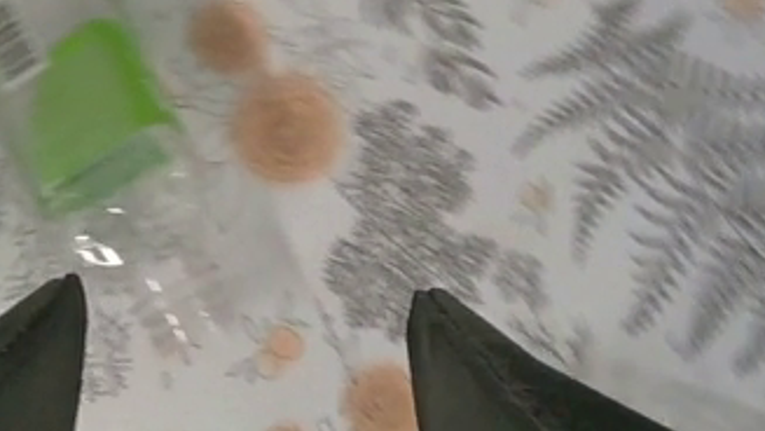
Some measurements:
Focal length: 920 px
Are the gripper and the green-labelled bottle at <78, 111> aligned to within 4 cm?
Answer:
nope
How much approach distance remains between the fingertips and the green-labelled bottle at <78, 111>? Reply in plain English.
Answer:
Something like 12.5 cm.
